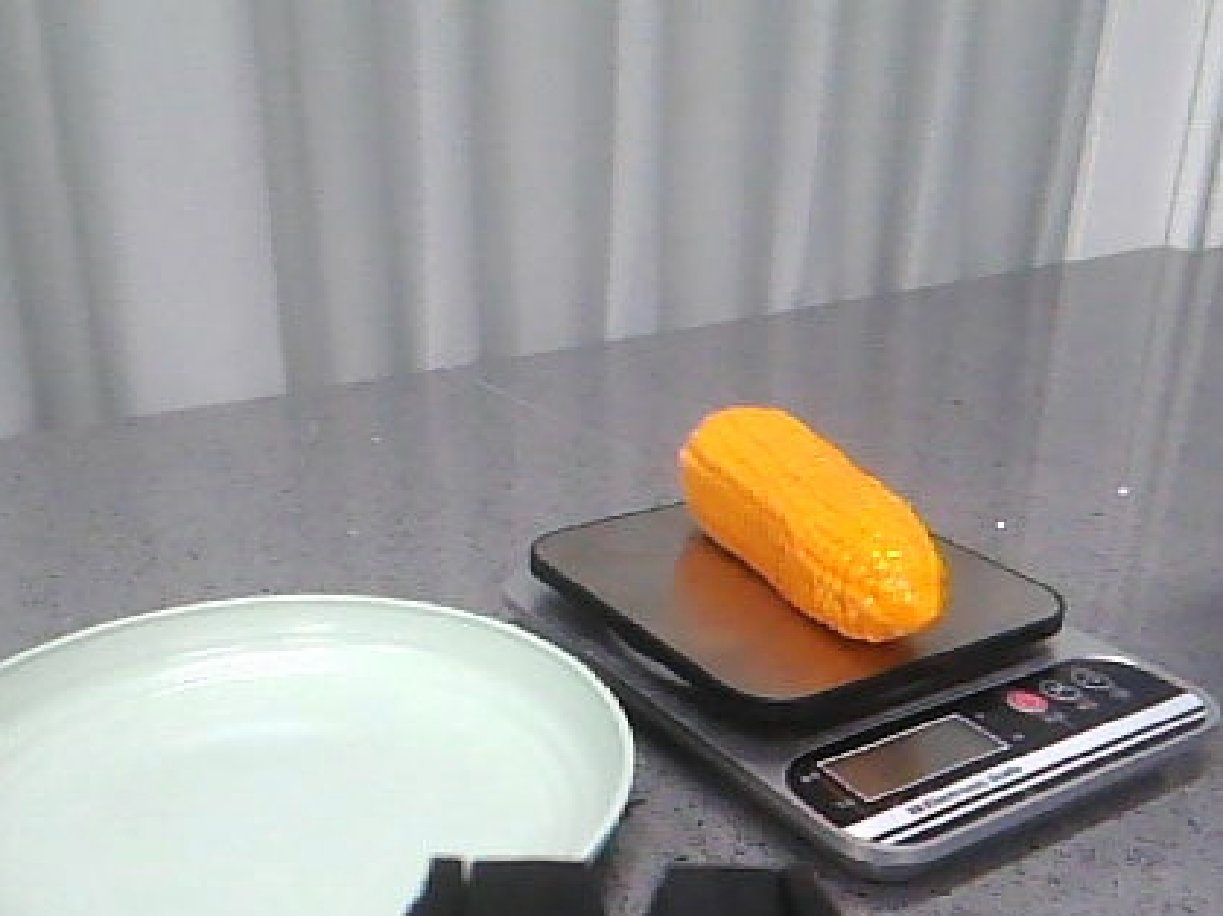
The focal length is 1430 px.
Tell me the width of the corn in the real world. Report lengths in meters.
Roughly 0.045 meters.
